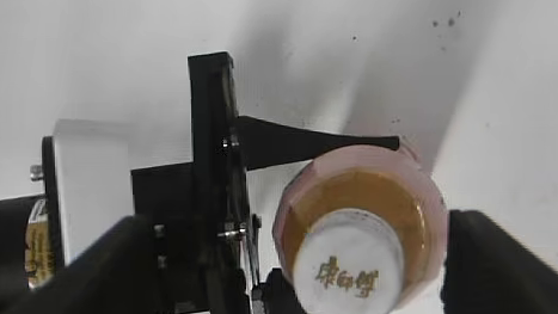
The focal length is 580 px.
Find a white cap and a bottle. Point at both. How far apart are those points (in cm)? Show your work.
White cap: pixel (348, 264), depth: about 15.3 cm
Bottle: pixel (361, 219), depth: about 16.1 cm
Offset in the image plane: about 1.1 cm
Depth offset = 16.1 - 15.3 = 0.8 cm
Straight-line distance = sqrt(offset in the image plane^2 + depth offset^2) = sqrt(1.1^2 + 0.8^2) = 1.4 cm
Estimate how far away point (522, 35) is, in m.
0.35
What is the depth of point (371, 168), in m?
0.20
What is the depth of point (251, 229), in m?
0.27
